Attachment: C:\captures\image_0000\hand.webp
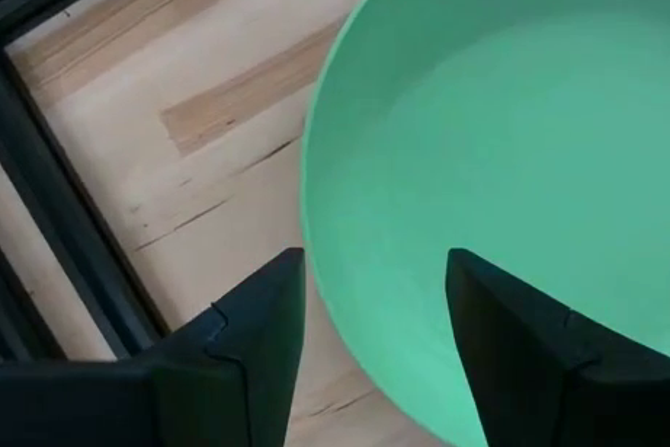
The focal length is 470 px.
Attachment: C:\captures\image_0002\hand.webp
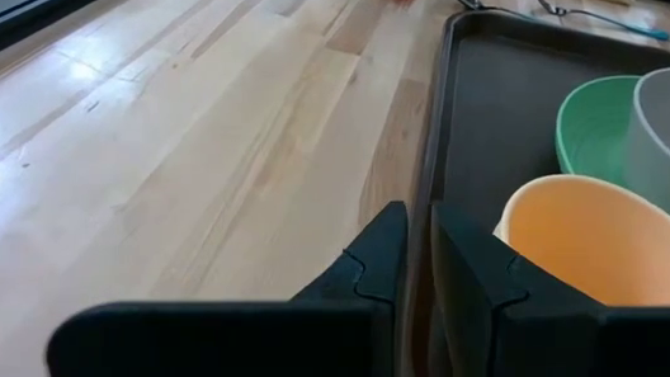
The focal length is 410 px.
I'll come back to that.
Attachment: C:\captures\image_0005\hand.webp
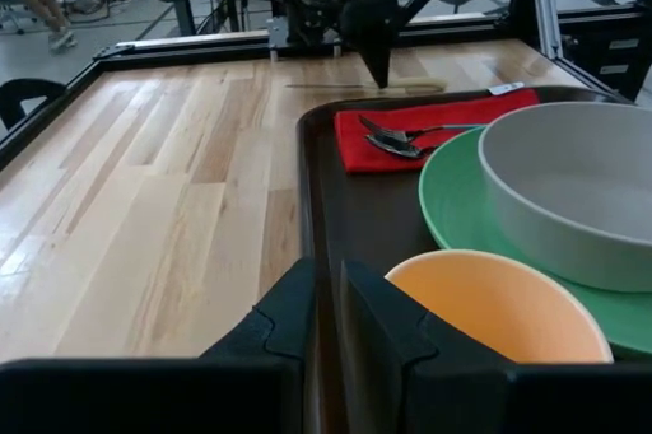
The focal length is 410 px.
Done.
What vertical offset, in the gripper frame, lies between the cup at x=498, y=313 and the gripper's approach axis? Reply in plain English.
From the hand camera's perspective, the cup at x=498, y=313 is offset from the gripper centerline by 56 mm down.
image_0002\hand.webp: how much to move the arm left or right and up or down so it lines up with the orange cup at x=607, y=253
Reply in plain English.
The planar move that aligns the end effector with the orange cup at x=607, y=253 is 91 mm to the right and 52 mm down.
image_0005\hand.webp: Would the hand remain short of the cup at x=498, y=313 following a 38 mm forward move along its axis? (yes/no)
yes
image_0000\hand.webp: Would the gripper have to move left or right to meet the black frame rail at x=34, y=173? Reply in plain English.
To bring the tool in line with the black frame rail at x=34, y=173, nudge it left.
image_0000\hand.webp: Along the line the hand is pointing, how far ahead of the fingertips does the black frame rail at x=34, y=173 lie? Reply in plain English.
The gripper's remaining advance to be level with the black frame rail at x=34, y=173 is 124 mm.
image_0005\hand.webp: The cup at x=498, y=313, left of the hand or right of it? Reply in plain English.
Relative to the gripper, the cup at x=498, y=313 is on the right.
